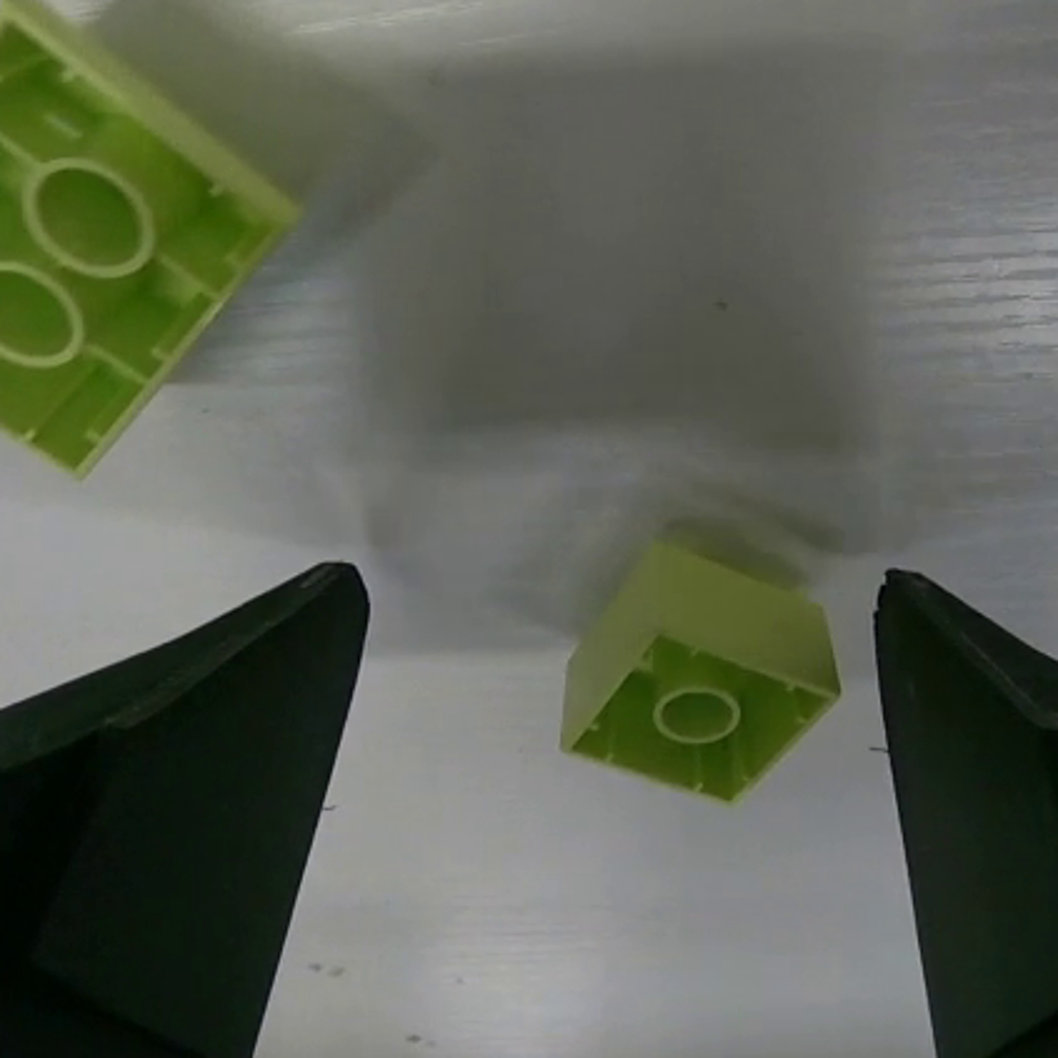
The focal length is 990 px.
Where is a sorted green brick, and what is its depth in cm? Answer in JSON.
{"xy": [68, 233], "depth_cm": 10.4}
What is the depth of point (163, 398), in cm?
13.9
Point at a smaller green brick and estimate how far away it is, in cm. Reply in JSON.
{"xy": [706, 666], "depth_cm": 14.8}
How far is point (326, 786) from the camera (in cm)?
13.6
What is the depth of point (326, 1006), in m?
0.248
